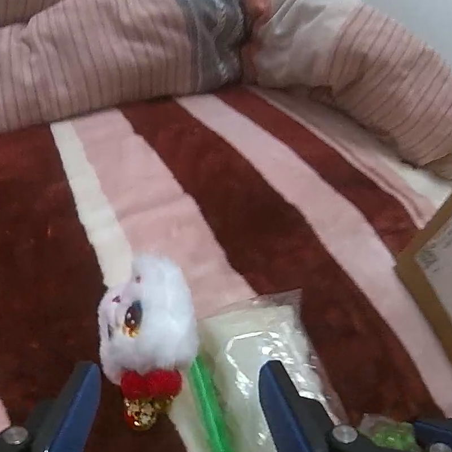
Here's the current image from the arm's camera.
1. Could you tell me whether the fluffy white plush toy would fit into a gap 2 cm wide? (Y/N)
N
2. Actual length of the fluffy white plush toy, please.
7.2 cm
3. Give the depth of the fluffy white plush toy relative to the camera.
13.1 cm
